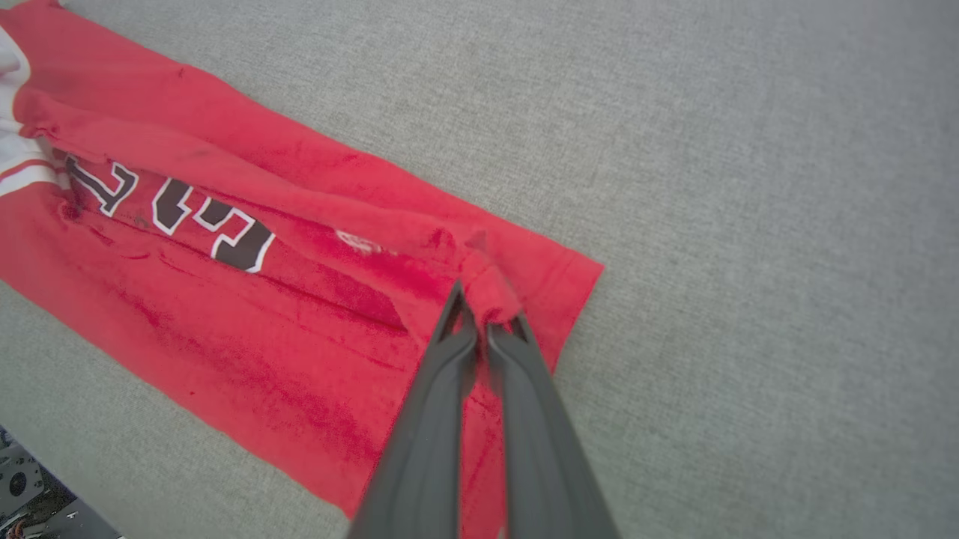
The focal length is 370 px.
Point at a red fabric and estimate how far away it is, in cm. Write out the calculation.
Location: (247, 330)
Opposite edges: (174, 400), (307, 127)
Apparent size = √((307 − 174)² + (400 − 127)²) = 304 px
True size ≈ 14.6 cm
Depth = focal length × true size ÷ apparent size = 370 × 14.6 ÷ 304 = 17.8 cm
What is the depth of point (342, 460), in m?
0.150
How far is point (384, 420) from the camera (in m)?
0.151
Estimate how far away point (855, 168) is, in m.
0.169
